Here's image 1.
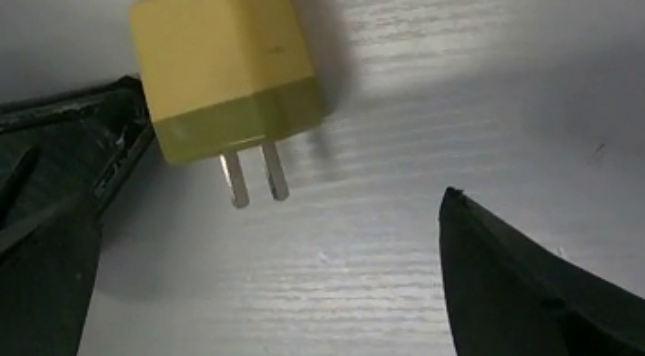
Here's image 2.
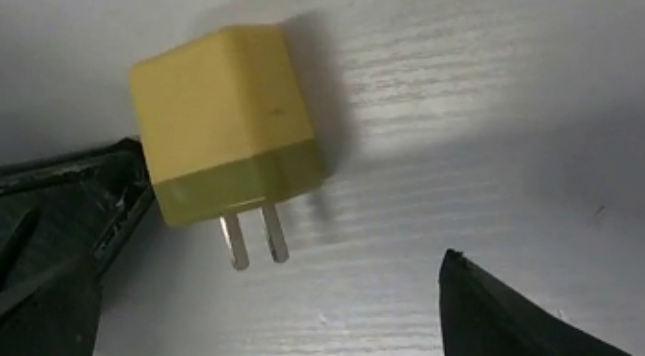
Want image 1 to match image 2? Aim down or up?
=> Up.
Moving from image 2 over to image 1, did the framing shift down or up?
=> Down.
